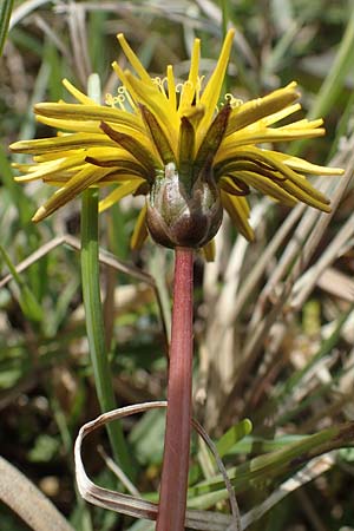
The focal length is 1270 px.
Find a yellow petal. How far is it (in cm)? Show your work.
Position in the image: (216, 83)
Edges: (198, 142), (231, 30)
Apparent span = sqrt((231 - 198)^2 + (142 - 30)^2) = 117 px
Physical span: about 1.2 cm
Distance from the camera = focal length * physical span / apparent span = 1270 * 1.2 / 117 = 13.0 cm
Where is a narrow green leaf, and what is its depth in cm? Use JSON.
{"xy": [234, 436], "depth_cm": 14.7}
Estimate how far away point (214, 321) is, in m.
0.18
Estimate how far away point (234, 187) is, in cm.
14.4
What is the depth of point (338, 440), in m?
0.14
